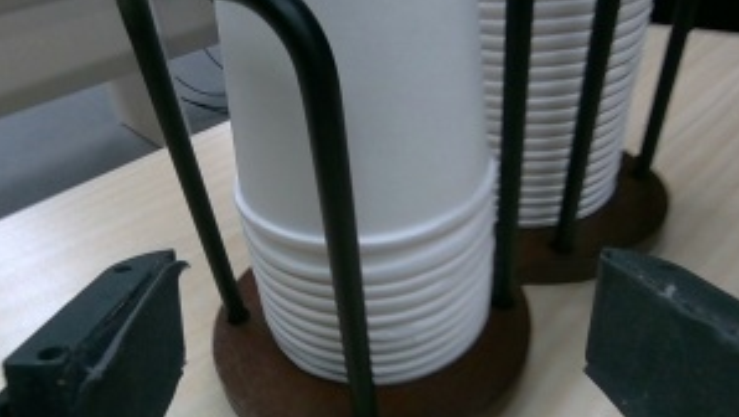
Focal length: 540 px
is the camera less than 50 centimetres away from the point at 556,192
Yes

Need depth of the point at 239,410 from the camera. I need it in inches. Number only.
6.2

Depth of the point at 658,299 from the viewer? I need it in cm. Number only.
7.8

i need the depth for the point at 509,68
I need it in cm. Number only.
13.7

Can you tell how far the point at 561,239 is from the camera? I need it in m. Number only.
0.196

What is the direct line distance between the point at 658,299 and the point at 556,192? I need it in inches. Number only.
5.1

